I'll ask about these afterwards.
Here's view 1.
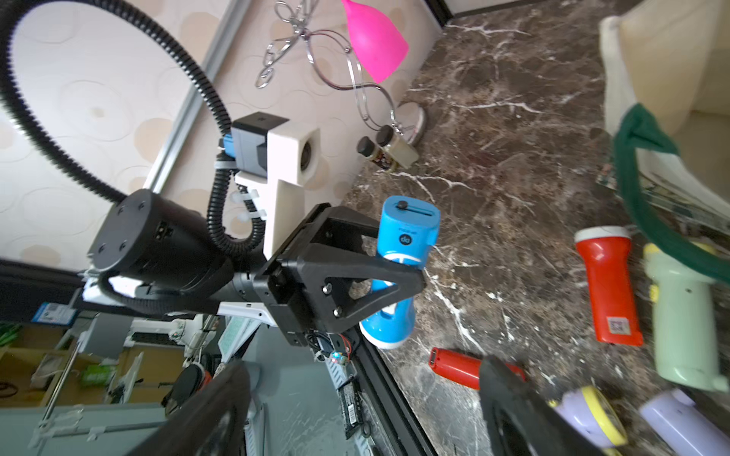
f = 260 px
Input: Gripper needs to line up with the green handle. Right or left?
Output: right
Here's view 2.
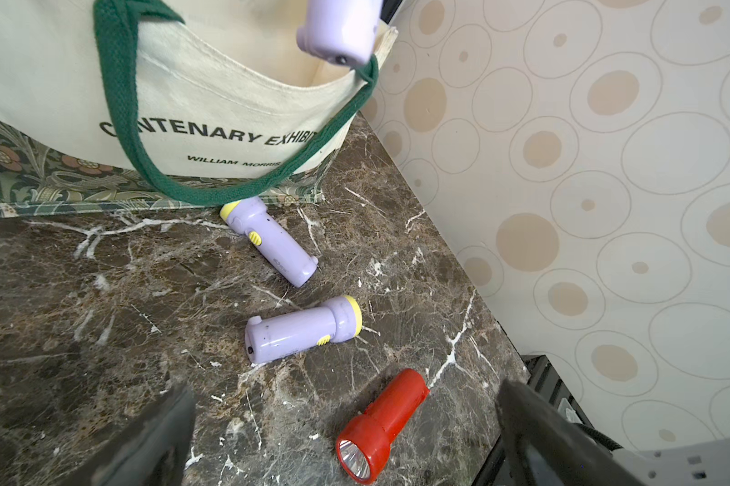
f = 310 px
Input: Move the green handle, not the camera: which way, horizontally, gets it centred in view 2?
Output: right
